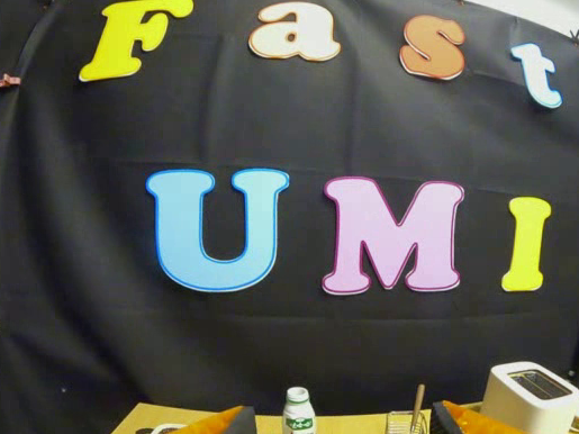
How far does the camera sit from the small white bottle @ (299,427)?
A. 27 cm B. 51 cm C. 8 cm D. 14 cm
B. 51 cm
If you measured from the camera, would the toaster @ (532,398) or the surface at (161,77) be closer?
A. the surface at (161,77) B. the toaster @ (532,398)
B. the toaster @ (532,398)
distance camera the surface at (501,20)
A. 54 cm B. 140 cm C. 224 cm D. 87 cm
D. 87 cm
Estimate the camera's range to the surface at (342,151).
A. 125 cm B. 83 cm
B. 83 cm
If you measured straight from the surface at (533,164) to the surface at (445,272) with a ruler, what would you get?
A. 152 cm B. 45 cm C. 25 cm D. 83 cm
B. 45 cm
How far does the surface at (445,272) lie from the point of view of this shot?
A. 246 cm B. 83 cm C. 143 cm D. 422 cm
B. 83 cm
